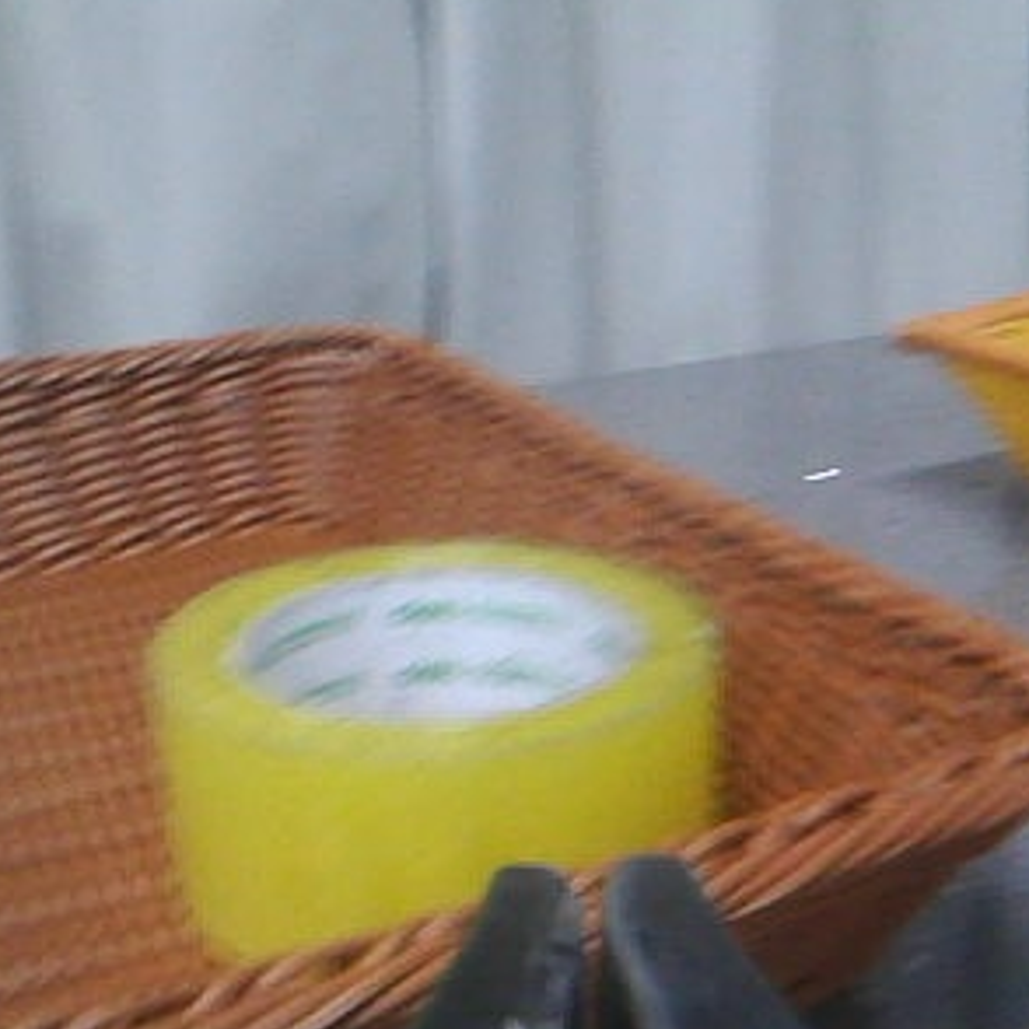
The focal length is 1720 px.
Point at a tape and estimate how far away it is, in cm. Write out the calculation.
Position in the image: (554, 736)
Opposite edges: (164, 785), (717, 657)
Apparent size = √((717 − 164)² + (785 − 657)²) = 568 px
Actual size ≈ 10.7 cm
Distance = focal length × actual size ÷ apparent size = 1720 × 10.7 ÷ 568 = 32.4 cm
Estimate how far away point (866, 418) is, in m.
0.705
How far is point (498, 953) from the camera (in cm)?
9.6
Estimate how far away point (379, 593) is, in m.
0.373
